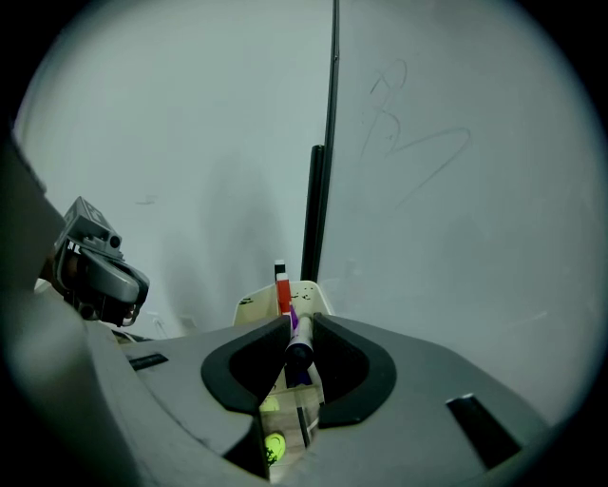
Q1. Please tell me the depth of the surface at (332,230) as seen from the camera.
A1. The camera is 5.6 in from the surface at (332,230).

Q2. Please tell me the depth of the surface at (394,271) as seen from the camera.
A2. The camera is 2.5 in from the surface at (394,271).

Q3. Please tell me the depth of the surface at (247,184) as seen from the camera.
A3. The camera is 19.4 in from the surface at (247,184).

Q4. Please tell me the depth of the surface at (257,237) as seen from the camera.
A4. The camera is 22.3 in from the surface at (257,237).

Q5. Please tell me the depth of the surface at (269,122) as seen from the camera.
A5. The camera is 17.1 in from the surface at (269,122).

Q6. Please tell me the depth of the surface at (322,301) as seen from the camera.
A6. The camera is 6.3 in from the surface at (322,301).

